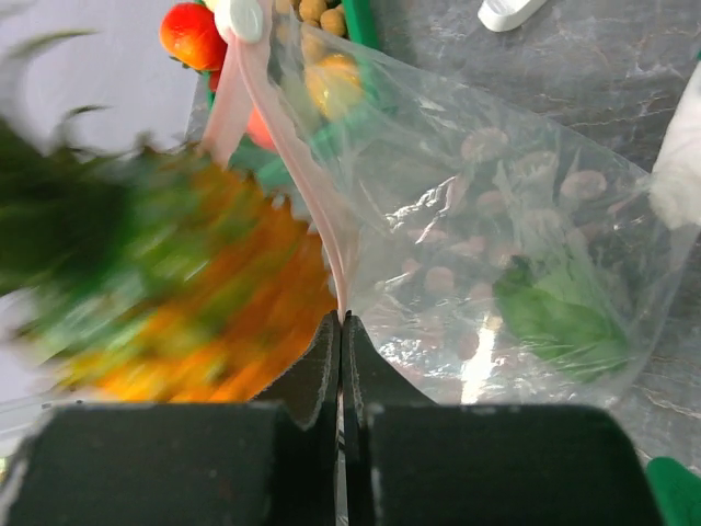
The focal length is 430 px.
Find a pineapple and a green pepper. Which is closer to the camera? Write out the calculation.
Pineapple: at (213, 328), depth: about 12.9 cm
Green pepper: at (551, 312), depth: about 32.7 cm
Compare the depths: 12.9 < 32.7
Closer: pineapple
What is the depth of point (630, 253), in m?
0.31
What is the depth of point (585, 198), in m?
0.33
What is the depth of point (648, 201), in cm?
30.6
